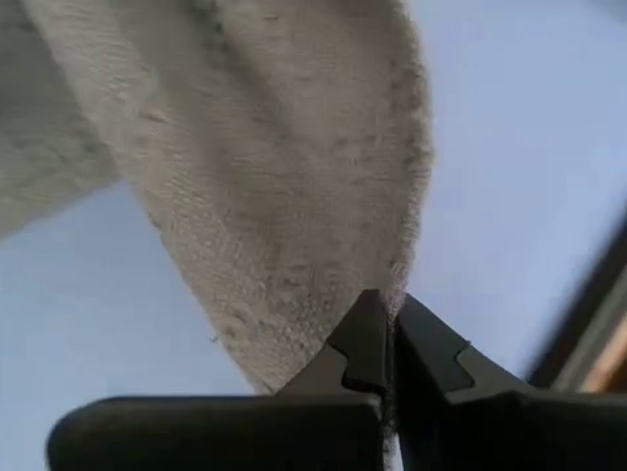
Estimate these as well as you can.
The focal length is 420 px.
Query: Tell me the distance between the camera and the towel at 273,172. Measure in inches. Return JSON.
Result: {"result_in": 7.0}
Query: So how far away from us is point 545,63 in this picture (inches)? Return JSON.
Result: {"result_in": 8.1}
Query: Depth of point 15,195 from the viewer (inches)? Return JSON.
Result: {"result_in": 7.0}
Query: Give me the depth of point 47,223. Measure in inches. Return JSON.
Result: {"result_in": 7.2}
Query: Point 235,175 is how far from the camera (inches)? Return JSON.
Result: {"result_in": 7.1}
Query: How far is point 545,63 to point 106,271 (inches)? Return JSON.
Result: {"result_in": 9.1}
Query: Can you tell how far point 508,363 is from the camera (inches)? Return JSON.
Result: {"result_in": 8.9}
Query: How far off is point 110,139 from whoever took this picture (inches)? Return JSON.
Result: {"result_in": 6.7}
